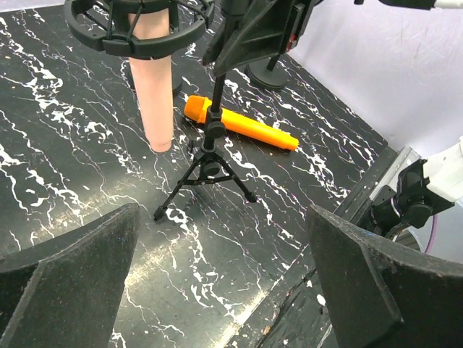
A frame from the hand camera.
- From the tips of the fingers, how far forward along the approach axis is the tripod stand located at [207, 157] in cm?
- 18.4 cm
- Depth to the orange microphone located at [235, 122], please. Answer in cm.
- 53.6 cm
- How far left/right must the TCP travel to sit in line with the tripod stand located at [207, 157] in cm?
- left 2.3 cm
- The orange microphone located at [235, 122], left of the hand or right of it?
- right
